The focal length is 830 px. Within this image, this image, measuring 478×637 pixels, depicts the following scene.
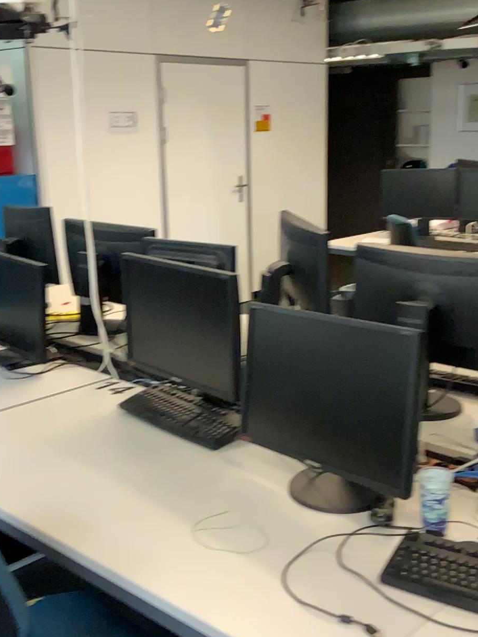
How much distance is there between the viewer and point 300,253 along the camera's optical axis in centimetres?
295

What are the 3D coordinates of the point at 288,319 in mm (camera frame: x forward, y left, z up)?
(2018, -122, -4)

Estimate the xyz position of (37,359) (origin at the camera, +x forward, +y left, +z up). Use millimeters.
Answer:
(3166, 756, -154)

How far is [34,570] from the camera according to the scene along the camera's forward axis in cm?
269

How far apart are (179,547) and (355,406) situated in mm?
492

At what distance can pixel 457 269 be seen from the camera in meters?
2.47

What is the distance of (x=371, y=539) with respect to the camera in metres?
1.79

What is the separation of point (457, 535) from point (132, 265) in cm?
125

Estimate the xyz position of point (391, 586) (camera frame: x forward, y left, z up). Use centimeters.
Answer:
(159, -29, -51)

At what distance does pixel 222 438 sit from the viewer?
7.64ft

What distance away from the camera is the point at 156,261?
2440 mm

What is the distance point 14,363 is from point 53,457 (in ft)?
3.09

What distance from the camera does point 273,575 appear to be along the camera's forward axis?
1.65 m

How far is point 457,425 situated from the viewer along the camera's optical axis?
240 cm

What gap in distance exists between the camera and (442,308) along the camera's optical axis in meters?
2.45
